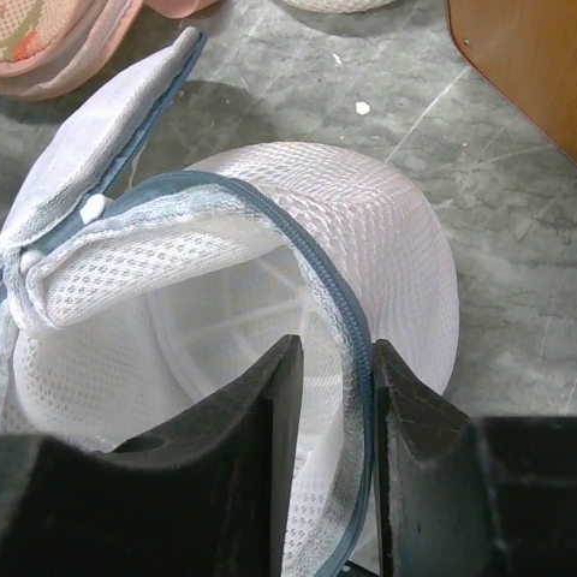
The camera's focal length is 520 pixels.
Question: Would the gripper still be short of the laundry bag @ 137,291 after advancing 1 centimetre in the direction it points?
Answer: yes

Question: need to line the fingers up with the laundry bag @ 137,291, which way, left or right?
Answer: left

